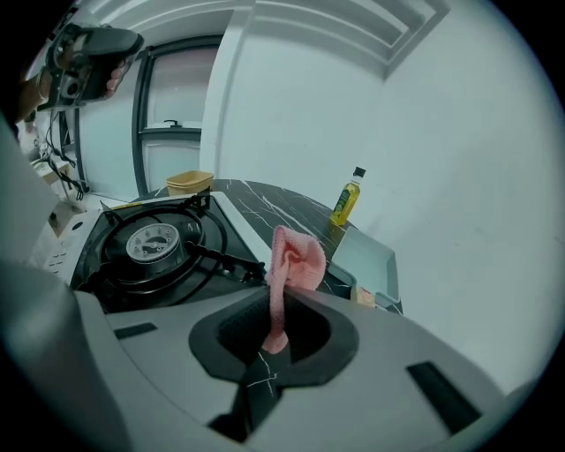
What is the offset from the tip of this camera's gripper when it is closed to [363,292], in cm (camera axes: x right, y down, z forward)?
(14.2, 5.9, 7.5)

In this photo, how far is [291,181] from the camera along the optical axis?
0.90 m

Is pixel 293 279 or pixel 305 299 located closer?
pixel 305 299

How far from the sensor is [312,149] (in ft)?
2.58

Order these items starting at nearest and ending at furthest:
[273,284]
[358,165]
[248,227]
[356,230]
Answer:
[273,284], [248,227], [356,230], [358,165]

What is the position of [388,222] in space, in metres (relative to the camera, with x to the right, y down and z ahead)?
(0.523, -0.002, 0.536)

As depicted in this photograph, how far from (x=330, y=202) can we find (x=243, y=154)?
72.4cm

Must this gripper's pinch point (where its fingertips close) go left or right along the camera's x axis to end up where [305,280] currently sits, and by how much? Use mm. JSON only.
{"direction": "right", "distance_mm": 28}

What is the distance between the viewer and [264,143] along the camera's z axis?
30.03 inches

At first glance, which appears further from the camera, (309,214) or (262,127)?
(262,127)

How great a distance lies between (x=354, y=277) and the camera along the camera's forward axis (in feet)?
0.74

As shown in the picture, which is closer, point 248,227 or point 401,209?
point 248,227

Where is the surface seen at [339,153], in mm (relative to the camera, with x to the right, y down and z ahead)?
(400, -474, 794)

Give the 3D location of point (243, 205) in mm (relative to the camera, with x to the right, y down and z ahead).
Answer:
(-122, -60, 429)

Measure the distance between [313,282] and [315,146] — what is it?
88.7cm

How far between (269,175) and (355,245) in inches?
28.01

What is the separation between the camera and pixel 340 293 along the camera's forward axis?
227mm

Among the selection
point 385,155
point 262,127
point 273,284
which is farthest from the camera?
point 262,127

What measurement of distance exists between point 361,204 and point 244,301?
2.889 feet

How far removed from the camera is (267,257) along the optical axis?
6.45 inches

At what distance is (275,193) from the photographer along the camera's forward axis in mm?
589

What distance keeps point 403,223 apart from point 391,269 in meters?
0.32

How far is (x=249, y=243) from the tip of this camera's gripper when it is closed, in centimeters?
7.7

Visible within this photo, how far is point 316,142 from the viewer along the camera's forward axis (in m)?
0.76

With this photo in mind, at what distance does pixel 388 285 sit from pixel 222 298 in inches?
13.98

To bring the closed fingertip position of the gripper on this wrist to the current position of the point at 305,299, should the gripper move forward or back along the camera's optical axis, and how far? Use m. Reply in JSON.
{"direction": "back", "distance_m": 0.026}

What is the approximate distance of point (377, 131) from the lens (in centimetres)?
62.7
